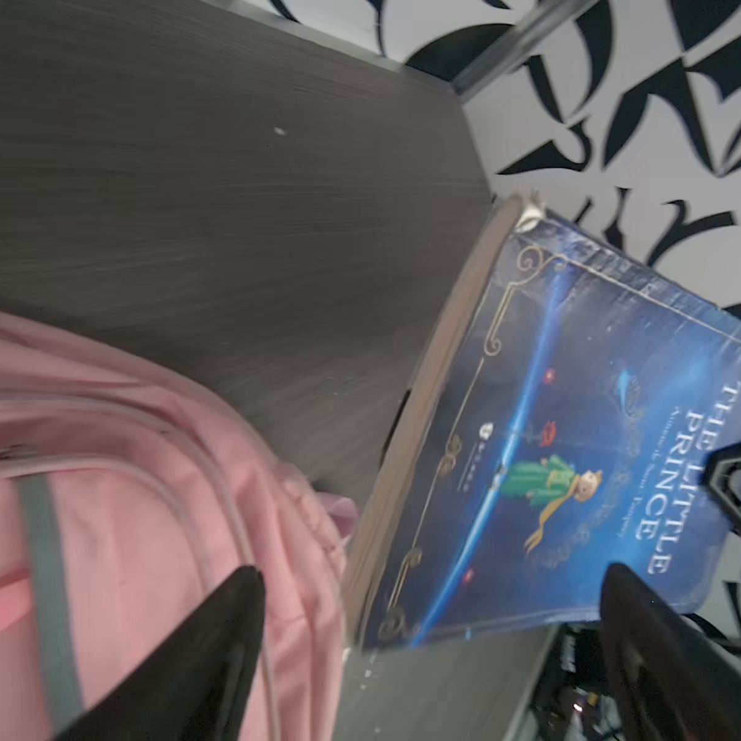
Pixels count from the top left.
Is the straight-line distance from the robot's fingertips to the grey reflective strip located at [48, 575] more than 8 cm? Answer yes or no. Yes.
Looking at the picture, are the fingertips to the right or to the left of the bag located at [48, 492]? right
